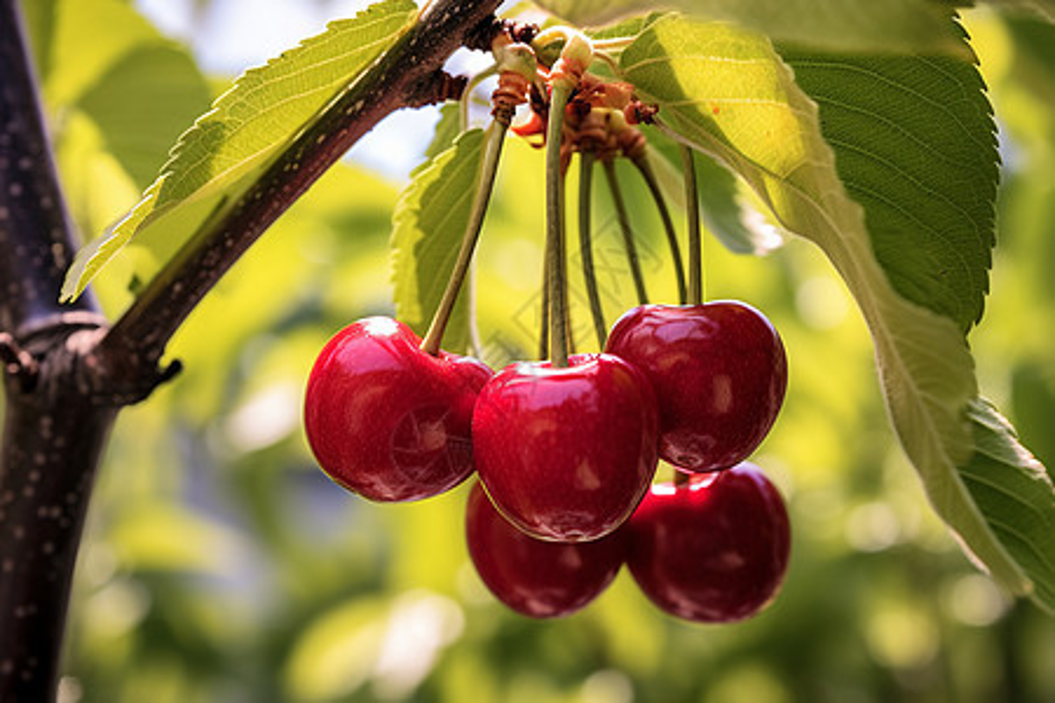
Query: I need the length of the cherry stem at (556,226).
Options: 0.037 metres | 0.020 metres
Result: 0.037 metres
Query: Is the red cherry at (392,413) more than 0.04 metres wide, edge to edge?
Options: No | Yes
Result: No
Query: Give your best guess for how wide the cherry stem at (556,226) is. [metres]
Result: 0.002 metres.
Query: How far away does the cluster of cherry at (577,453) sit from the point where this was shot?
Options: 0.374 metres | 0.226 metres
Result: 0.226 metres
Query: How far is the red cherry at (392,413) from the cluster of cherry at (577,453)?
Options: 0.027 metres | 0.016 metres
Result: 0.027 metres
